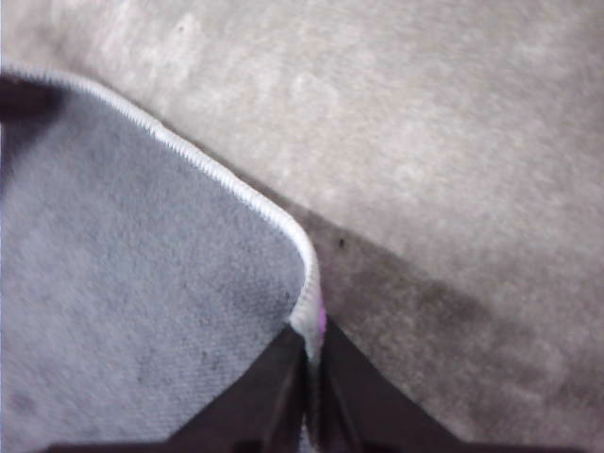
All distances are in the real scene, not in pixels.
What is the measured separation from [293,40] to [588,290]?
118mm

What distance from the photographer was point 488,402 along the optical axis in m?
0.102

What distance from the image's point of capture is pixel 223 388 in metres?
0.138

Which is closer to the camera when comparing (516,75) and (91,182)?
(516,75)

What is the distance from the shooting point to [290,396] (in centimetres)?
8.2

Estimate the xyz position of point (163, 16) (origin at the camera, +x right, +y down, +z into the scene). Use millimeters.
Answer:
(-65, -93, 191)

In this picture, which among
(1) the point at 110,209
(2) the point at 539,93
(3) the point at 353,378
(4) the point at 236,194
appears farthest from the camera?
(1) the point at 110,209

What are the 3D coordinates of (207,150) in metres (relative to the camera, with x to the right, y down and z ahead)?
(-0.039, -0.028, 0.162)

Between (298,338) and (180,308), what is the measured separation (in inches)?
2.51

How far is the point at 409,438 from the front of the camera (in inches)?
2.64

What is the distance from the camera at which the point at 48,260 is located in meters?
0.195

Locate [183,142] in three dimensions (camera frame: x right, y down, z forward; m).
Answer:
(-0.049, -0.032, 0.166)

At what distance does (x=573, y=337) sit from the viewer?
0.314ft

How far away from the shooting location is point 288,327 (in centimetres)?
11.2

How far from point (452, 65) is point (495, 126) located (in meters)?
0.023

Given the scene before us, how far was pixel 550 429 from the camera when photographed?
9.5cm

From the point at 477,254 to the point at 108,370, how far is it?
14.2 cm

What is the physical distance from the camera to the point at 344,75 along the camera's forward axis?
0.452ft

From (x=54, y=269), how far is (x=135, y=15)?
12.3 cm

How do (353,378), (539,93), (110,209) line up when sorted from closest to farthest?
(353,378), (539,93), (110,209)

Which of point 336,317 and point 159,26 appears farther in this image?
point 159,26

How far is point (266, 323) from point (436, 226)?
6.0 cm
